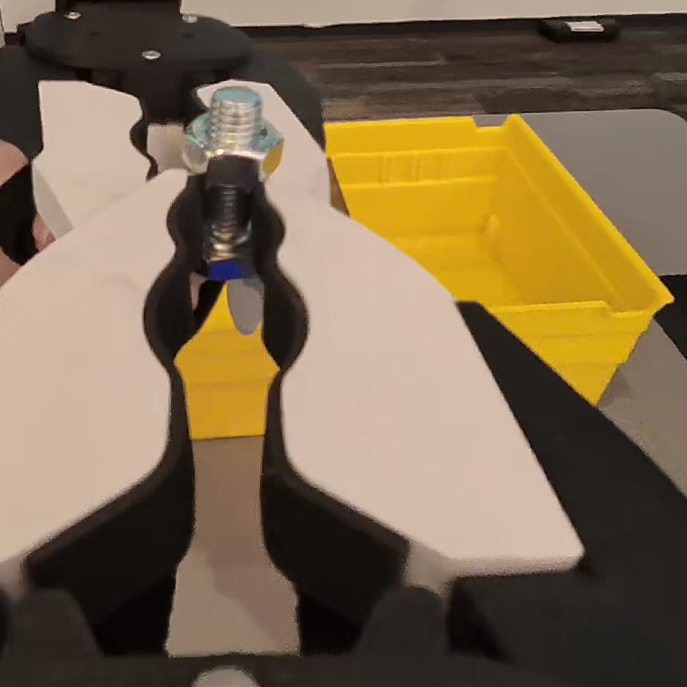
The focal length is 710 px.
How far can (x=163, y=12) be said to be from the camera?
0.225 metres

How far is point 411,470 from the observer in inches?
3.07

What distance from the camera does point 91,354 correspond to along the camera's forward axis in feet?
0.276

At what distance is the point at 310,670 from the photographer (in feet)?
0.191

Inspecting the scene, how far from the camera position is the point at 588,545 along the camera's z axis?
0.074 m

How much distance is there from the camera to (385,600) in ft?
0.219
